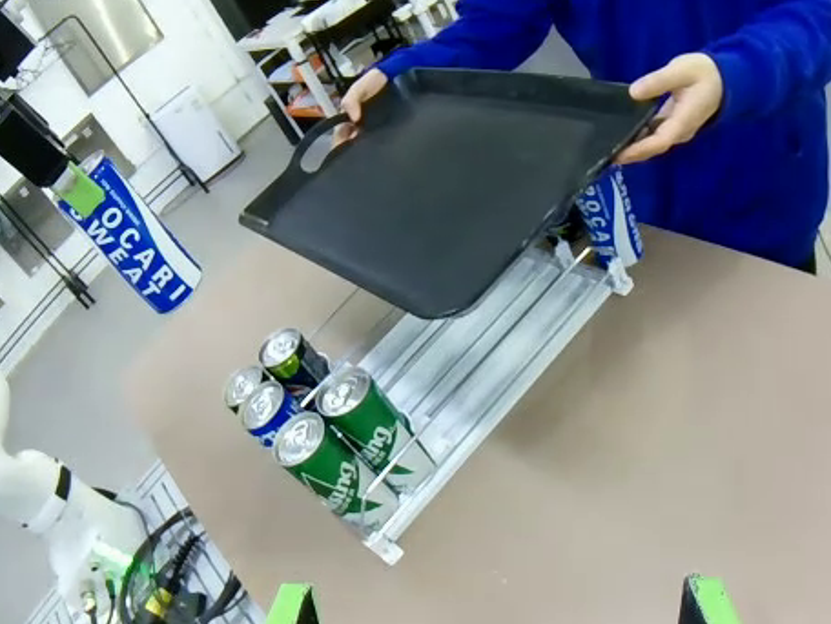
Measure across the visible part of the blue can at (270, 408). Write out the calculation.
True size ≈ 4.7 cm
Edge pixels: (252, 433), (283, 390)
Size in the image = √((283 - 252)² + (433 - 390)²) = 53 px
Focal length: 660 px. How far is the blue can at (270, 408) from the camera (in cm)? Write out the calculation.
Distance = focal length × true size / size in the image = 660 × 4.7 / 53 = 58.5 cm
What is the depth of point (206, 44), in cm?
363.5
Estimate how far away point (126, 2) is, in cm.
313.5
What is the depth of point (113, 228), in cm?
40.1
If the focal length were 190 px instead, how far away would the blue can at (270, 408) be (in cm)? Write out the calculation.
Distance = focal length × true size / size in the image = 190 × 4.7 / 53 = 16.8 cm
